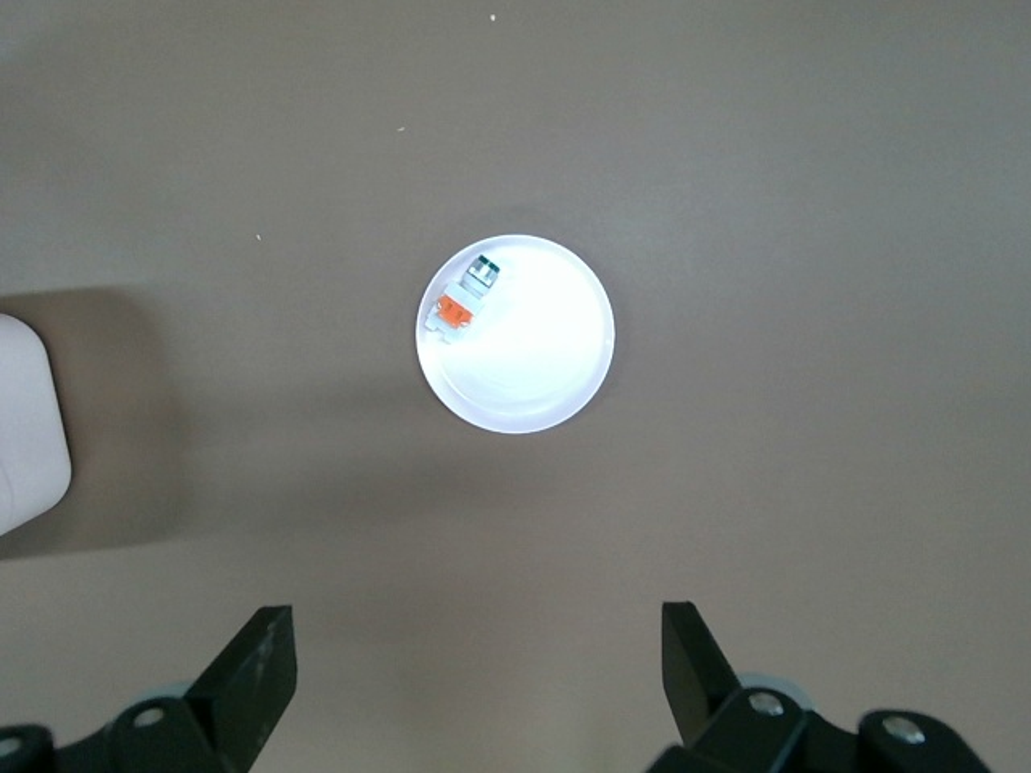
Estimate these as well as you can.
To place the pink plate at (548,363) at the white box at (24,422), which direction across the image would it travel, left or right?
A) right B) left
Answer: B) left
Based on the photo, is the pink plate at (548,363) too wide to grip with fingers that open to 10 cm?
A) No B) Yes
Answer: B) Yes
